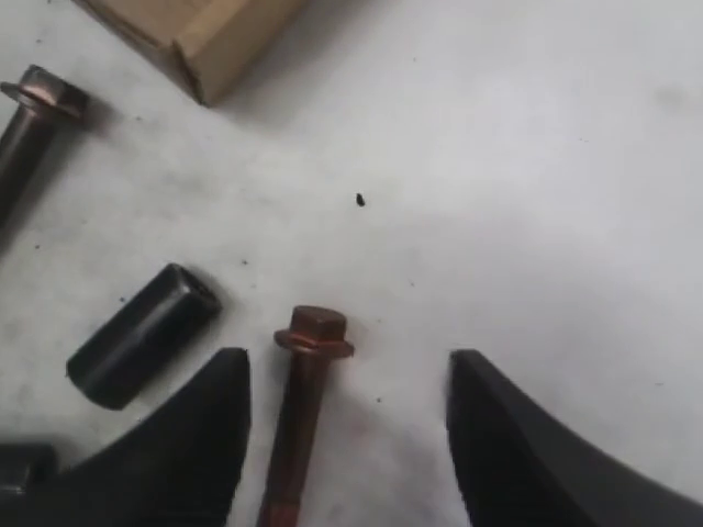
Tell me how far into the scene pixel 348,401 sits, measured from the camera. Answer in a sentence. The depth at pixel 348,401 is 5.6 in.
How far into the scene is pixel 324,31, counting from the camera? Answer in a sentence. Measured from the camera, pixel 324,31 is 5.7 in away.
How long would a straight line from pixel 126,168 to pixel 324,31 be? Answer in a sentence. As the crow flies, pixel 126,168 to pixel 324,31 is 2.5 in.
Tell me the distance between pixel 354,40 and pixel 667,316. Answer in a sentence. Taking depth into account, pixel 354,40 and pixel 667,316 are 4.5 in apart.
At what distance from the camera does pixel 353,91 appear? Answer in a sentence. In camera coordinates, pixel 353,91 has a depth of 5.7 in.
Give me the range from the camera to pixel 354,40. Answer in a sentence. The depth at pixel 354,40 is 5.8 in.
